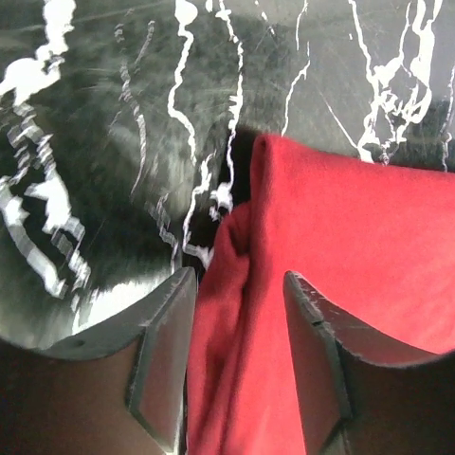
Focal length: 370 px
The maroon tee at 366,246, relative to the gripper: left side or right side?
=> right
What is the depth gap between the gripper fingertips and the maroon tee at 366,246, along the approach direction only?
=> 1.4 in
